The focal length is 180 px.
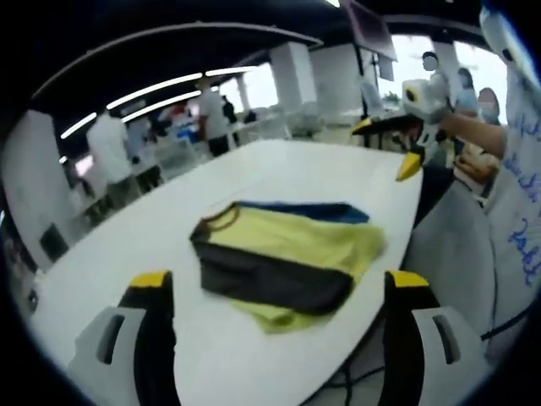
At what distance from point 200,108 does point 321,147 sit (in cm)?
166.0

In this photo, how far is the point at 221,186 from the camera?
2.417 feet

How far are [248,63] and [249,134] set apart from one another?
3.464 meters

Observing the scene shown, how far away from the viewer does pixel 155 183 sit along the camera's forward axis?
2.030m

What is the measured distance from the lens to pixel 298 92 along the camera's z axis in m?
3.769

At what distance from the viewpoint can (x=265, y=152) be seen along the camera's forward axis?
1044 millimetres

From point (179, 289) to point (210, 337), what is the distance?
0.465 feet

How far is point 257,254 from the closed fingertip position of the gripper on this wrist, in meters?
0.242

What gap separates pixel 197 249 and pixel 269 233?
0.609 ft

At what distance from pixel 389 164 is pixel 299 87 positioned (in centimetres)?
396.3

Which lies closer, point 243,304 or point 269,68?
point 243,304

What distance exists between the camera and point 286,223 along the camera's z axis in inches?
16.99

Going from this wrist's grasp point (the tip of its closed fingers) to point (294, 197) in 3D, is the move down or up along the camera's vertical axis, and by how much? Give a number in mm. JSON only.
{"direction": "up", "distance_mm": 57}

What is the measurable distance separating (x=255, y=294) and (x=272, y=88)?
505.5 centimetres

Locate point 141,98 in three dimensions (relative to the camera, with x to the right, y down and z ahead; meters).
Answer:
(-3.888, -2.873, 3.408)

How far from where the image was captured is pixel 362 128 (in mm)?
308

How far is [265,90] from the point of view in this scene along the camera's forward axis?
173.39 inches

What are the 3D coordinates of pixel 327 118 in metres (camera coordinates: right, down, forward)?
(1.382, -2.248, 4.552)

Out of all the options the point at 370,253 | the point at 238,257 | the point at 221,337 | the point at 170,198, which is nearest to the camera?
the point at 221,337

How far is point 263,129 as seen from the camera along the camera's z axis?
2.600 m

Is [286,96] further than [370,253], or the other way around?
[286,96]

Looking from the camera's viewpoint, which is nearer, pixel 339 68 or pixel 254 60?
pixel 339 68

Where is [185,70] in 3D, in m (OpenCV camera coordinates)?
(-2.339, -3.255, 3.241)

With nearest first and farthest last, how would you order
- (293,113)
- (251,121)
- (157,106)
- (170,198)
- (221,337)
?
(221,337), (170,198), (251,121), (293,113), (157,106)

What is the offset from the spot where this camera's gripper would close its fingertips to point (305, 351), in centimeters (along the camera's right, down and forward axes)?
(4.2, 17.0, 6.5)

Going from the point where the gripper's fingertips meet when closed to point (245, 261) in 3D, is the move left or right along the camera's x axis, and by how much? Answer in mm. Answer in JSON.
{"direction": "left", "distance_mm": 62}

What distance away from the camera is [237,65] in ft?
13.308
